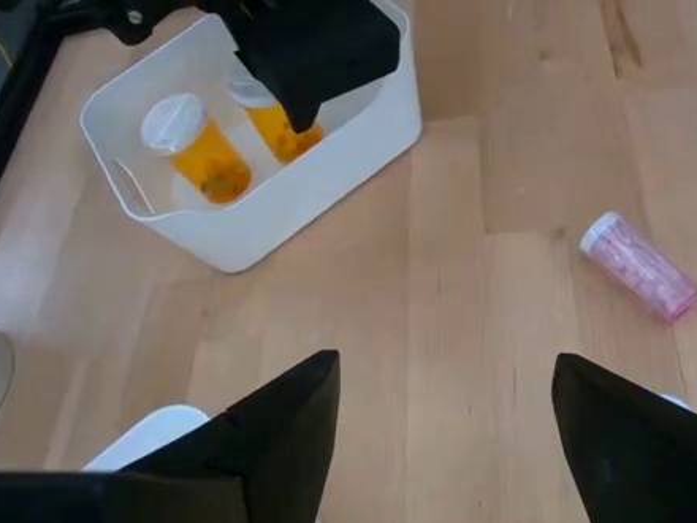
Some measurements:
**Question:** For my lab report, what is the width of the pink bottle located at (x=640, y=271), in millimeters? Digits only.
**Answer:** 25

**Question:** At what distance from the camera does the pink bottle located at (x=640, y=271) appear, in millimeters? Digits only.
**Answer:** 264

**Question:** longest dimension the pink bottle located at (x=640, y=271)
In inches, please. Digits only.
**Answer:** 2.5

